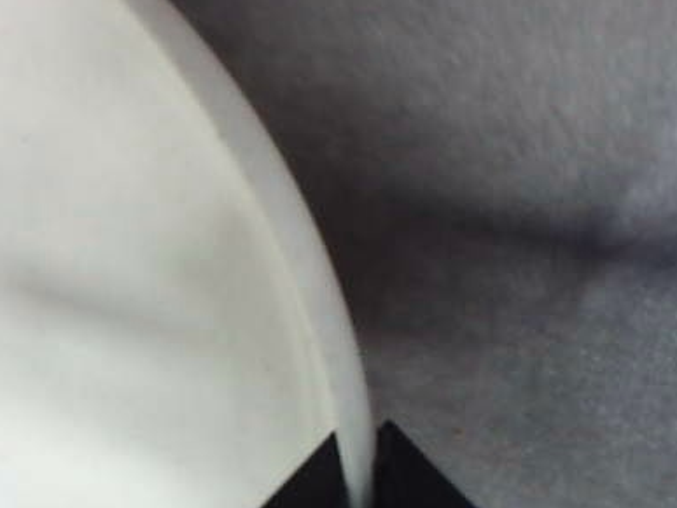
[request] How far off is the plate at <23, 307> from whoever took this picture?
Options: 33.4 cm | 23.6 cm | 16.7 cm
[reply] 16.7 cm
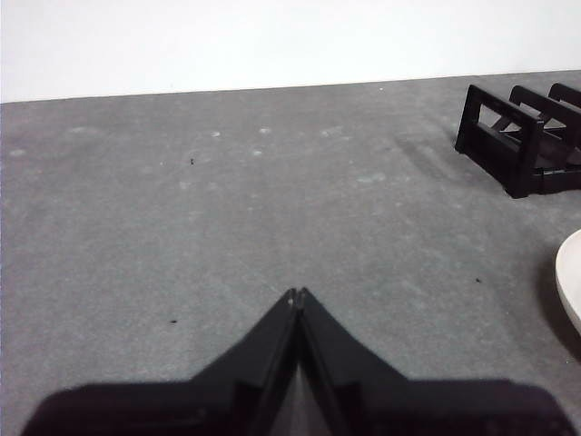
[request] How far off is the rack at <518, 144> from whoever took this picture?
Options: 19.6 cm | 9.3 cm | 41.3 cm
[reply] 41.3 cm
